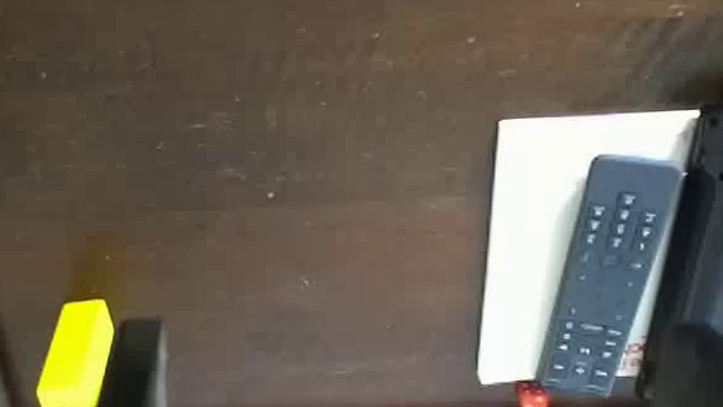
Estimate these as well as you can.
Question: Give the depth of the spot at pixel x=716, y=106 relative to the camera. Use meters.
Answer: 0.510 m

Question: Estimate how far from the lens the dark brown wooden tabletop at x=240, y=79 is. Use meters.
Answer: 0.496 m

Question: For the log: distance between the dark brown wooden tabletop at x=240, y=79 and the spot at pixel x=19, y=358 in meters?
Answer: 0.254 m

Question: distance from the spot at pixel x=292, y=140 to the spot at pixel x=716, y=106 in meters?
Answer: 0.221 m

